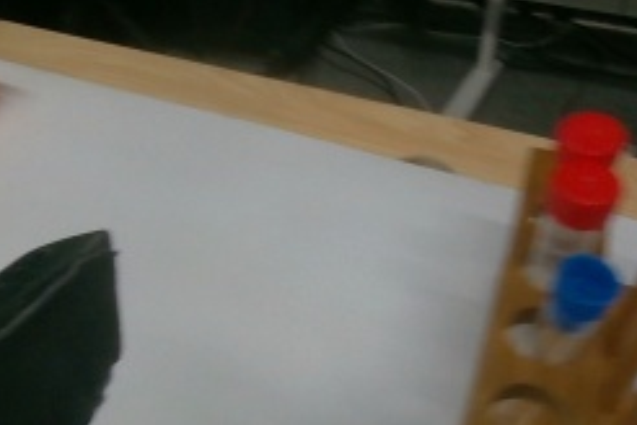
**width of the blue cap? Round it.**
My estimate is 2cm.

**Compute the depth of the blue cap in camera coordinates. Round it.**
Estimated at 15cm.

